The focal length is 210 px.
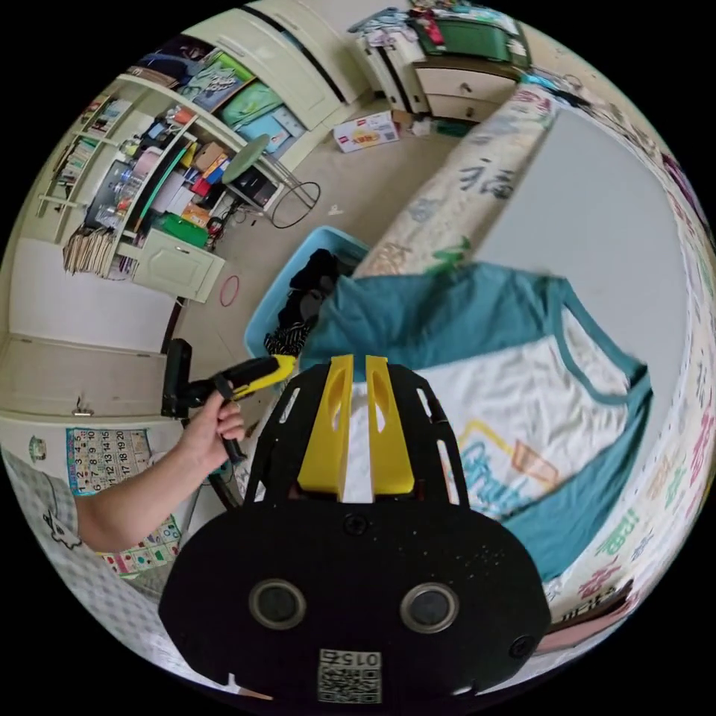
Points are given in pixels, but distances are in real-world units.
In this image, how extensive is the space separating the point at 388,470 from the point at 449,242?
0.47m

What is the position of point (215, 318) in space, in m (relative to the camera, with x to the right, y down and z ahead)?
(-1.436, -0.466, 1.773)

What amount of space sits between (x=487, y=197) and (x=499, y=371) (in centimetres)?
41.0

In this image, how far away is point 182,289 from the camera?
63.04 inches

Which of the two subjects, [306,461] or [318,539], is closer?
[318,539]

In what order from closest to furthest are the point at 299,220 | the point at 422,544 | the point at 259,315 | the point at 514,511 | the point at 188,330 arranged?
the point at 422,544
the point at 514,511
the point at 259,315
the point at 299,220
the point at 188,330

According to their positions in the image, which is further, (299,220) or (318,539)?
(299,220)

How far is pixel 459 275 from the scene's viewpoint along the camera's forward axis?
1.174 feet

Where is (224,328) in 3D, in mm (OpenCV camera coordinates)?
(-1247, -343, 1684)

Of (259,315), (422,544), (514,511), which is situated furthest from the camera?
(259,315)

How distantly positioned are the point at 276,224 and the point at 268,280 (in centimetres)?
56.8

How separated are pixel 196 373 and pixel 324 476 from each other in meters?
2.56

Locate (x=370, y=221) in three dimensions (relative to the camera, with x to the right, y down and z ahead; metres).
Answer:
(0.063, -0.922, 1.163)

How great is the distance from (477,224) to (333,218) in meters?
1.26

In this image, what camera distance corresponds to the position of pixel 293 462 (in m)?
0.07

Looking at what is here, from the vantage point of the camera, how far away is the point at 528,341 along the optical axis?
11.85 inches

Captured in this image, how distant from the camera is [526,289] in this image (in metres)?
0.30

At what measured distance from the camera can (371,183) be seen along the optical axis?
1.18m

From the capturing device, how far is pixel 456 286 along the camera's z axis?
1.172ft

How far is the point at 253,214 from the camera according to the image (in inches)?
65.87

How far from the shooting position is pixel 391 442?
7.3 cm

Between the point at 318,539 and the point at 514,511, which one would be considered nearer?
the point at 318,539

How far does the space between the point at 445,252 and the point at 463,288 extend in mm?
101
